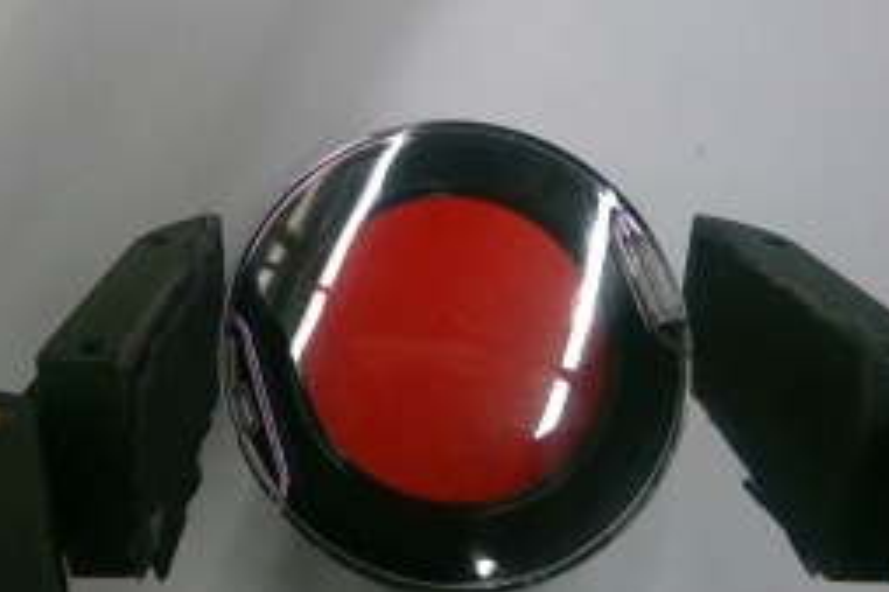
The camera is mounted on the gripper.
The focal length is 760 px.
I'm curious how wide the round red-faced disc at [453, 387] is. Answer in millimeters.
33
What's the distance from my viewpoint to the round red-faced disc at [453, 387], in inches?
3.2
